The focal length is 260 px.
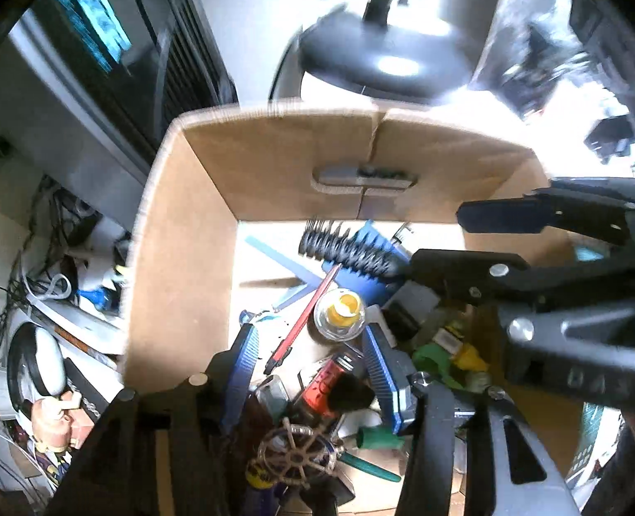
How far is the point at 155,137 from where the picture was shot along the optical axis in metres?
0.167

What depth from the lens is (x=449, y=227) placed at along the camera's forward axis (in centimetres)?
22.7

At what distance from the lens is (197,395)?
0.218ft

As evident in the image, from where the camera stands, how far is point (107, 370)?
0.232 m

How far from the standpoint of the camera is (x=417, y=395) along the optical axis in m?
0.070

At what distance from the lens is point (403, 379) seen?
7.6 cm

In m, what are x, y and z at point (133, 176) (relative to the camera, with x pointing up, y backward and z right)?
(0.075, -0.177, -0.164)

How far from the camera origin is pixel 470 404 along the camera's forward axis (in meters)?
0.064

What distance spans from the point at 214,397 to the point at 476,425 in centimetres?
8.7

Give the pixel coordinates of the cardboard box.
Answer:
(180,252)

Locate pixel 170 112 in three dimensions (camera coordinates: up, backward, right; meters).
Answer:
(0.130, -0.172, -0.129)

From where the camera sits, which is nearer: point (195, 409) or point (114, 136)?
point (195, 409)

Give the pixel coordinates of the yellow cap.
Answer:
(340,315)

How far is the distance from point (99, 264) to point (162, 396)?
356mm

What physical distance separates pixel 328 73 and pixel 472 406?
22.5cm

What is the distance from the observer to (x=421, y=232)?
226 mm

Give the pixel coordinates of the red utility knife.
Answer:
(302,317)

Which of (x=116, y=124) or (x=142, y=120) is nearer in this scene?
(x=116, y=124)

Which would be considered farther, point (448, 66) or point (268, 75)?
point (268, 75)

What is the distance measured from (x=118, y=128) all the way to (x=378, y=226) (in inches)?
9.28
